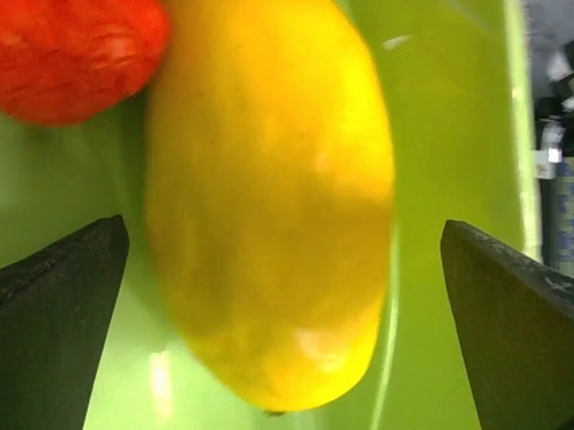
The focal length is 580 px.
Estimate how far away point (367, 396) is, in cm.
20.2
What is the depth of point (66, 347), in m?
0.112
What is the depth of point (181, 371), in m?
0.171
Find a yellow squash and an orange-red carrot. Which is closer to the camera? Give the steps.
Yellow squash: at (270, 166), depth ≈ 12.2 cm
Orange-red carrot: at (33, 18), depth ≈ 10.2 cm
Depths: 10.2 < 12.2
Closer to the camera: orange-red carrot
